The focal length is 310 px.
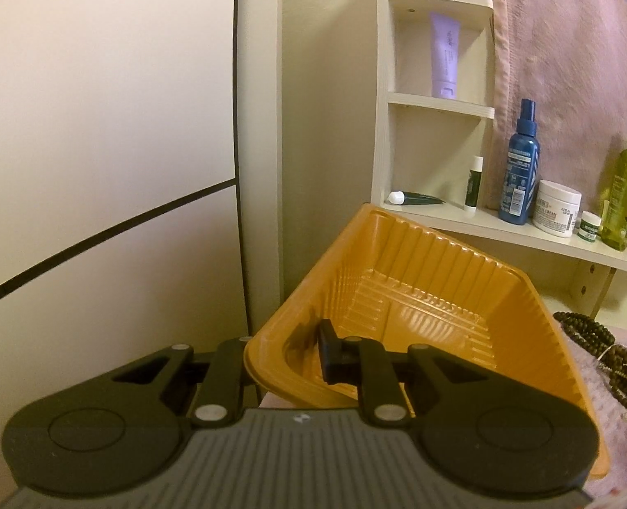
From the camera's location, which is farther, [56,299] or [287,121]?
[287,121]

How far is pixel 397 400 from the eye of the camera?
0.063 metres

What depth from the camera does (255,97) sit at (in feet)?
1.300

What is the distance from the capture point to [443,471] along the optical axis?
0.042 m

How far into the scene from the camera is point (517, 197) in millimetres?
311

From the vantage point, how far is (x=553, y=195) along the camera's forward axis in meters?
0.286

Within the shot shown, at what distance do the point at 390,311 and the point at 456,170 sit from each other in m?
0.236

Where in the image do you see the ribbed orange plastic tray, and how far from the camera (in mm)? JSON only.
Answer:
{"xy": [411, 286], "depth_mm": 321}

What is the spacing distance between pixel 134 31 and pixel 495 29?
43.3 centimetres

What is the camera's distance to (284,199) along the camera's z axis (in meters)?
0.498

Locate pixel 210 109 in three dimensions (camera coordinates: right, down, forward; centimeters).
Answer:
(-13.5, -19.3, 36.0)

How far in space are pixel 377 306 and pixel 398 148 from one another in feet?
0.786

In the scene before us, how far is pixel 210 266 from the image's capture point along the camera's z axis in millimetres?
433

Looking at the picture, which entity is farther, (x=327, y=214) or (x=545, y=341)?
(x=327, y=214)

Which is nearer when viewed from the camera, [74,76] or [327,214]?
[74,76]

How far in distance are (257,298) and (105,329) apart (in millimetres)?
295

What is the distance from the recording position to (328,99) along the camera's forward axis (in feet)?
1.335

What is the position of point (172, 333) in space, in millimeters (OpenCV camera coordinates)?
(-193, 108, 379)
